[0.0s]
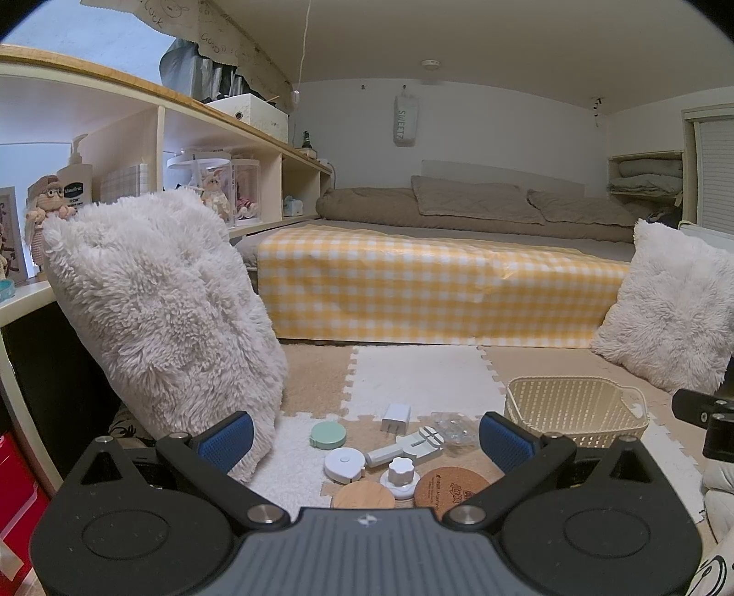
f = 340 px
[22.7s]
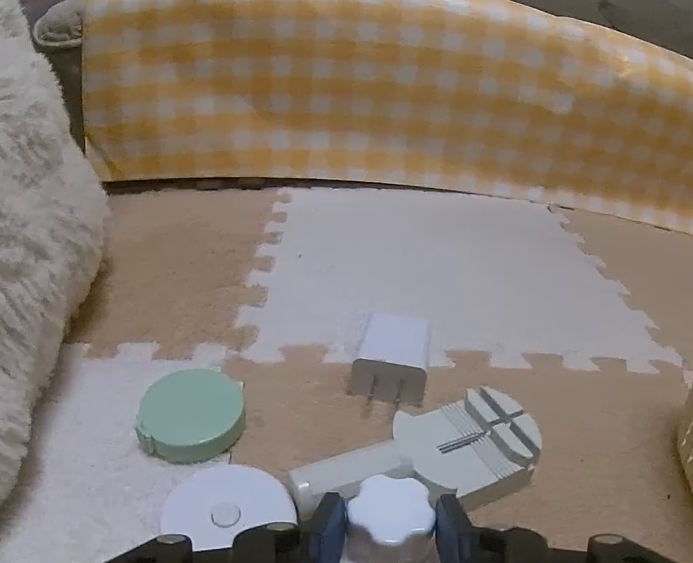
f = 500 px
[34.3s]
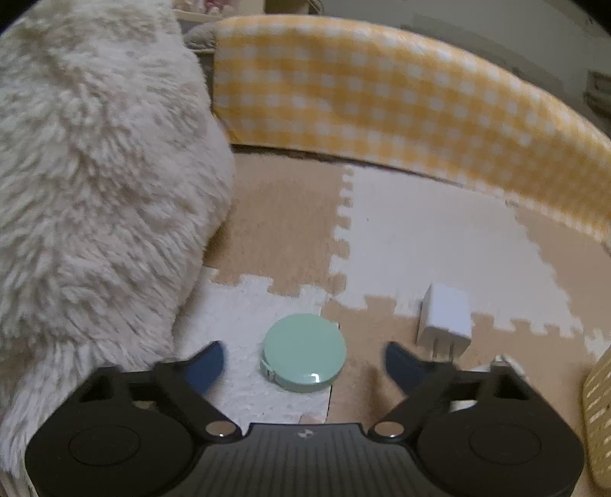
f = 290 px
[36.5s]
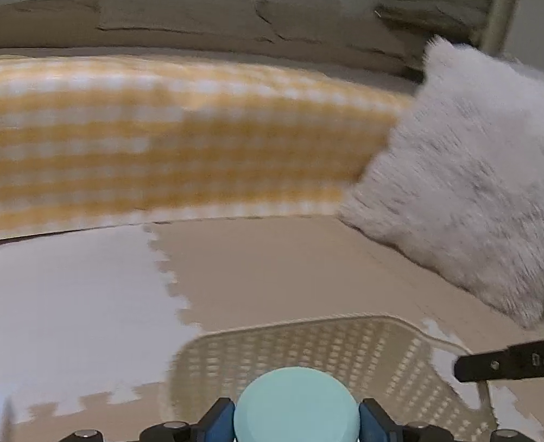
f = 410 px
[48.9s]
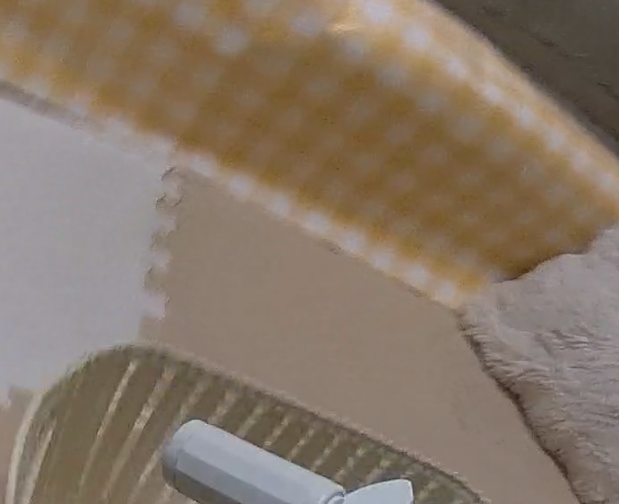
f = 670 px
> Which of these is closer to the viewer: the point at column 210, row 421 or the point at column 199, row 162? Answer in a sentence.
Of the point at column 210, row 421 and the point at column 199, row 162, the lower depth value goes to the point at column 210, row 421.
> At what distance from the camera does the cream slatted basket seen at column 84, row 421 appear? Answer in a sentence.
The cream slatted basket seen at column 84, row 421 has a depth from the camera of 22.6 cm.
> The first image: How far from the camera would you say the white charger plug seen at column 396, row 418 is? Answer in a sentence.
The camera sees the white charger plug seen at column 396, row 418 at a depth of 48.5 cm.
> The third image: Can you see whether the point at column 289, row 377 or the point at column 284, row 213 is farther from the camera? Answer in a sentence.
For the point at column 289, row 377 versus the point at column 284, row 213, the deeper object is the point at column 284, row 213.
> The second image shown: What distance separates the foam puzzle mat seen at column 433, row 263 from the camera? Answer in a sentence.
In camera coordinates, the foam puzzle mat seen at column 433, row 263 has a depth of 38.0 cm.
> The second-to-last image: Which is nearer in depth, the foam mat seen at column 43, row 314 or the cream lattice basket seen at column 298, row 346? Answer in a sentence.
In the depth comparison of the foam mat seen at column 43, row 314 and the cream lattice basket seen at column 298, row 346, the closer one is the cream lattice basket.
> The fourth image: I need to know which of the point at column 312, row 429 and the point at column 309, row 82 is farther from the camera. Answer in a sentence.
Of the point at column 312, row 429 and the point at column 309, row 82, the one farther from the camera is the point at column 309, row 82.
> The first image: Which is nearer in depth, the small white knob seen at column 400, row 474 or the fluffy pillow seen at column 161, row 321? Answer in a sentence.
From the camera's viewpoint, the closer of the small white knob seen at column 400, row 474 and the fluffy pillow seen at column 161, row 321 is the fluffy pillow.
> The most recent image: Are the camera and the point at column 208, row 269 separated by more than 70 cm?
no
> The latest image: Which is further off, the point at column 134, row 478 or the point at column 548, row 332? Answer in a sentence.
Ranking the point at column 134, row 478 and the point at column 548, row 332 by depth, the farther comes out as the point at column 548, row 332.
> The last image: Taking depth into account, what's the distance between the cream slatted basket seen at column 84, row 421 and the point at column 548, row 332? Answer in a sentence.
The distance from the cream slatted basket seen at column 84, row 421 to the point at column 548, row 332 is 46.0 cm.
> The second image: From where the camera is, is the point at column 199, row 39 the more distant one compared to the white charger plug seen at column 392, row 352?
yes
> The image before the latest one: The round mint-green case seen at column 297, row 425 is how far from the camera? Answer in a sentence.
The distance from the camera to the round mint-green case seen at column 297, row 425 is 12.8 cm.
